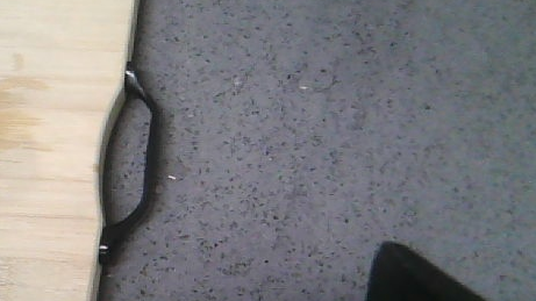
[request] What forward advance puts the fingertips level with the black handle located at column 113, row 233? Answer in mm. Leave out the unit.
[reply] 140
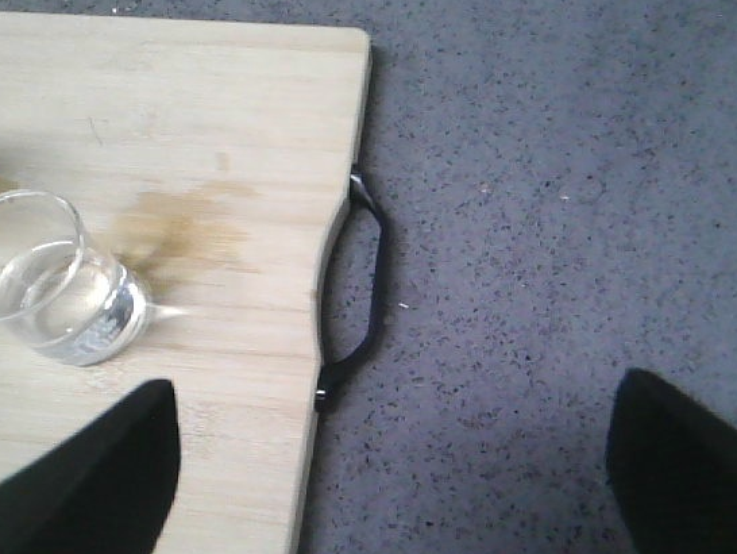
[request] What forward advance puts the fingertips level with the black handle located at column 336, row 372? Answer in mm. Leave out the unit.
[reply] 131
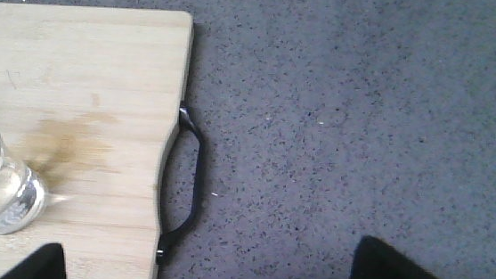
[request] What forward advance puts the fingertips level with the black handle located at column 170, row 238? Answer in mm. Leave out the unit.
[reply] 131
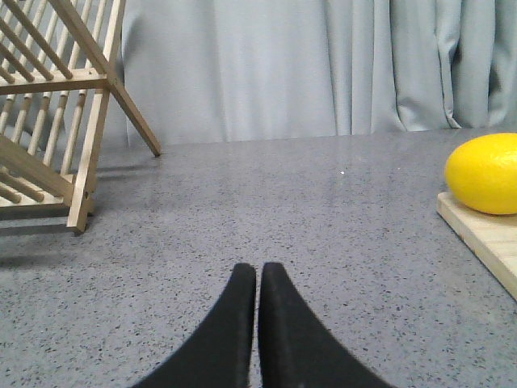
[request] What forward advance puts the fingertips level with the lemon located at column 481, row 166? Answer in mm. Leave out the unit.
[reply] 195
